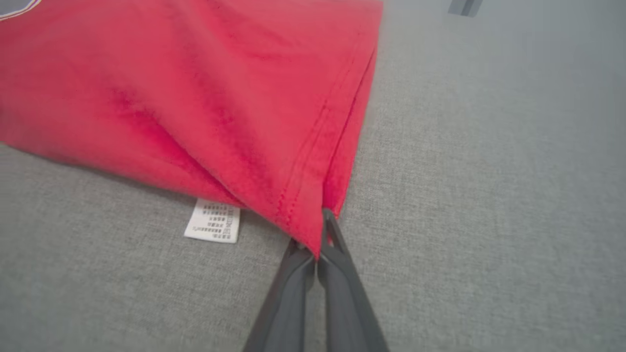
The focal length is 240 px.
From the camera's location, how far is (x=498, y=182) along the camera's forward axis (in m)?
0.136

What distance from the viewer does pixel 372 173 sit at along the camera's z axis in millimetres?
134

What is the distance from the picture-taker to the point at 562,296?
0.105 meters

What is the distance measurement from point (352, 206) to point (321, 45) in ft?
0.484

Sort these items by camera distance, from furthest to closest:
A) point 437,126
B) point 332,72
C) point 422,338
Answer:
point 332,72
point 437,126
point 422,338

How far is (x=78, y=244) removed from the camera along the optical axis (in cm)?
11.4

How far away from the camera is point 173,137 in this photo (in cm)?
13.8

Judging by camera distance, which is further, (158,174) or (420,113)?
(420,113)

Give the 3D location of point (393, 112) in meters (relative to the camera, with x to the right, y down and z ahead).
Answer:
(0.054, -0.057, 0.161)

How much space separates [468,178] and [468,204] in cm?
1.8

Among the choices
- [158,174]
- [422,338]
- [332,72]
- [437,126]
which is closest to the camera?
[422,338]

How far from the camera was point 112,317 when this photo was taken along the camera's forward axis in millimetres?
101

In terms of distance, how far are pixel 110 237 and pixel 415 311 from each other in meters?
0.146

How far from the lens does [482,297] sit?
0.105m

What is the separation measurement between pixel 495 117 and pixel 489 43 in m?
0.128

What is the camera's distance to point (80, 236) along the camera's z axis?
0.116 meters

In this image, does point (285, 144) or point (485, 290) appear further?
point (285, 144)

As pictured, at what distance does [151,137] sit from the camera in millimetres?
141

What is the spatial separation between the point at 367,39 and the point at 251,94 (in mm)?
125

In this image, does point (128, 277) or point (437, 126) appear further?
point (437, 126)

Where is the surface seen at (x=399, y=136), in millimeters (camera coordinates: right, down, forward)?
(54, -37, 149)

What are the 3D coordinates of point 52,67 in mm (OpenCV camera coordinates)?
(-201, -100, 174)

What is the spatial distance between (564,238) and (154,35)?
1.047 feet
